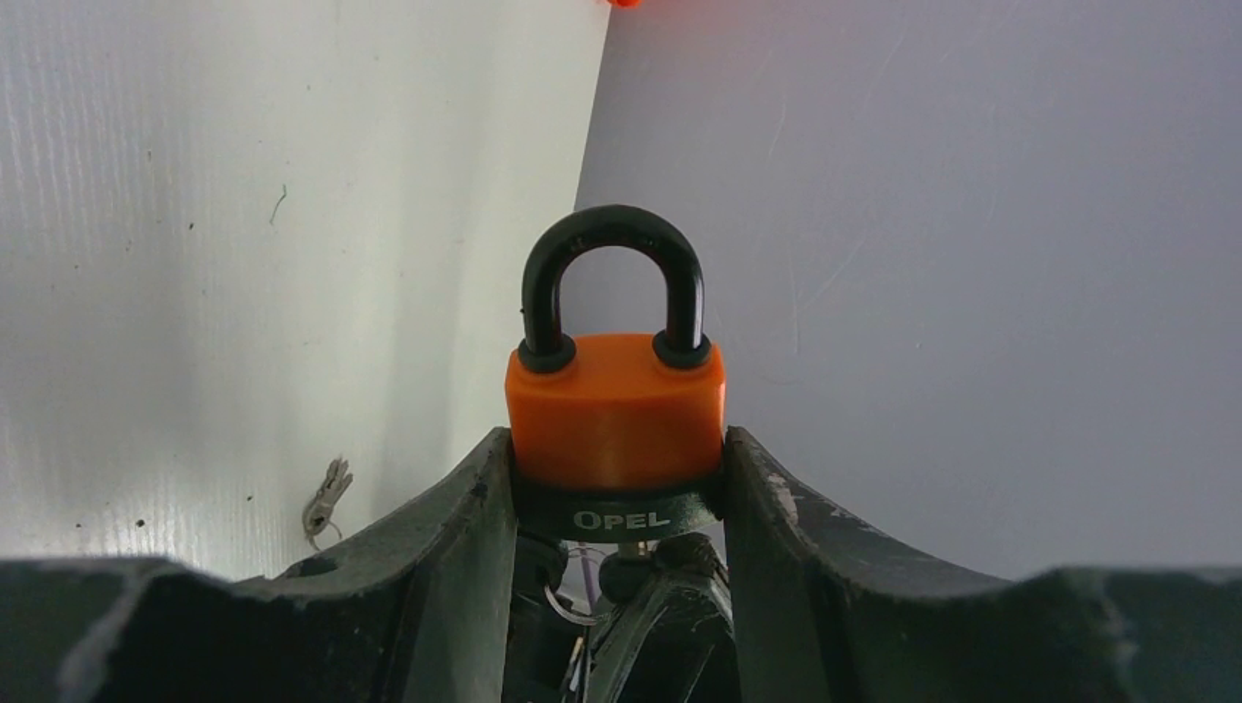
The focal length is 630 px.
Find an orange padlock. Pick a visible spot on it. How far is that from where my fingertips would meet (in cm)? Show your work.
Where the fingertips would meet: pixel (622, 433), depth ≈ 14.9 cm
Orange padlock: pixel (614, 396), depth ≈ 11.7 cm
Ahead = object depth − fingertip depth = 11.7 − 14.9 = -3.2 cm
Right of the fingertips ≈ -0.1 cm
Down from the fingertips ≈ -1.1 cm
Total distance = √(ahead² + right² + down²) = √((-3.2)² + (-0.1)² + (-1.1)²) = 3.4 cm
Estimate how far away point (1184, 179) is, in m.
0.551
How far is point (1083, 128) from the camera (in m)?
0.557
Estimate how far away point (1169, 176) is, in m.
0.553
